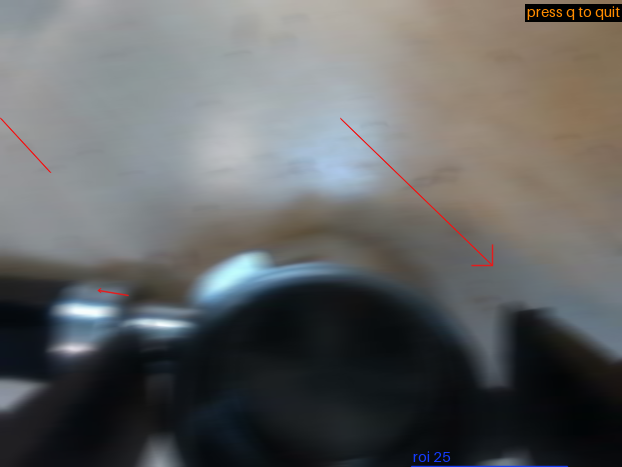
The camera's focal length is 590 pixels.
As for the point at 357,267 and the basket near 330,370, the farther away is the basket near 330,370.
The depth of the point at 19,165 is 147 mm.
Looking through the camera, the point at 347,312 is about 127 mm away.
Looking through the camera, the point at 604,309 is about 133 mm away.
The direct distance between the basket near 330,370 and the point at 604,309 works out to 62 mm.
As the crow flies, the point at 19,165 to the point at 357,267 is 95 mm.
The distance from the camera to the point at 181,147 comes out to 139 mm.
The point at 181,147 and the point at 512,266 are 81 mm apart.
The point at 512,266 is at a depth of 134 mm.
